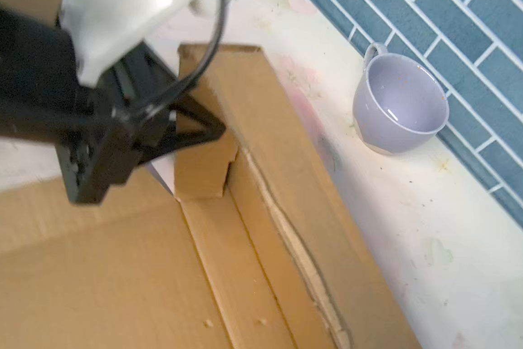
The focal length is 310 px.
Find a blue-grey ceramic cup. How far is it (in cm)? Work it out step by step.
Location: (401, 104)
Edges: (373, 149), (418, 63)
Span in the image = √((418 − 373)² + (149 − 63)²) = 97 px
Real span ≈ 12.9 cm
Distance = focal length × real span ÷ span in the image = 310 × 12.9 ÷ 97 = 41.2 cm
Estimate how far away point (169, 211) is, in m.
0.30
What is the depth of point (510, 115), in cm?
43.1
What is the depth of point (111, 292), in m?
0.26
